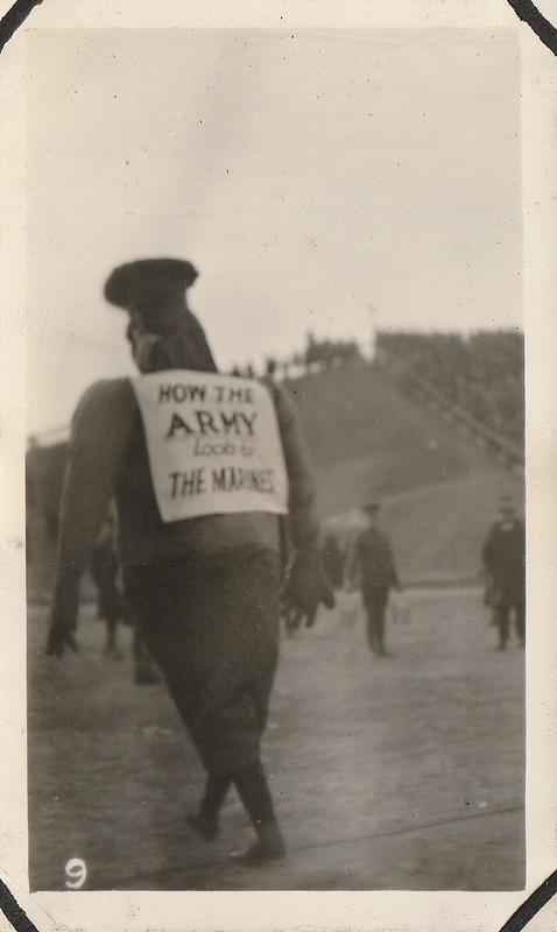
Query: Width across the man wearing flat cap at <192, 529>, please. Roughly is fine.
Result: ~81 centimeters
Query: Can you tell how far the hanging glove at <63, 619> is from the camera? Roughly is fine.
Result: ~453 centimeters
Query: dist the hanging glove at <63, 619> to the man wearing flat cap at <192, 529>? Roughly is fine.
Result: ~51 centimeters
